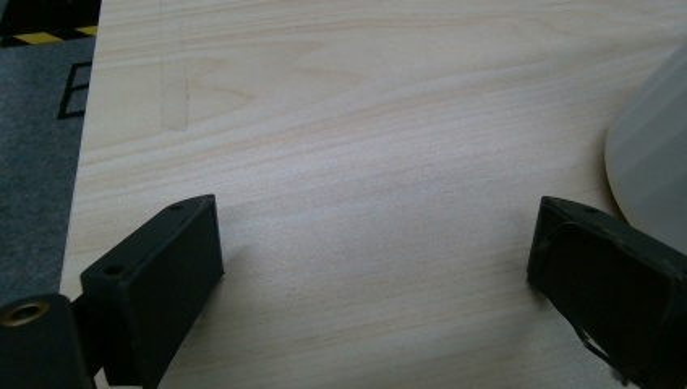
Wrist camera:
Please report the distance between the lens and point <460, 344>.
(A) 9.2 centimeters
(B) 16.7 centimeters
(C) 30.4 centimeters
A
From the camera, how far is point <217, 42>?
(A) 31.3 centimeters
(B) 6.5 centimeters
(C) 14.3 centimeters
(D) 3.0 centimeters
C
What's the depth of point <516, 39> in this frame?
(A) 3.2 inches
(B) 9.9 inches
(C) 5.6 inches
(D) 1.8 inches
C
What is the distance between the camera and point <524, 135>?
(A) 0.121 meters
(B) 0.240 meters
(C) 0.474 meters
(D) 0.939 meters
A
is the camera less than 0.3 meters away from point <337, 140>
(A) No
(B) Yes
B
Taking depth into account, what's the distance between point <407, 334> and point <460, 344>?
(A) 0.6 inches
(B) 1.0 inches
A
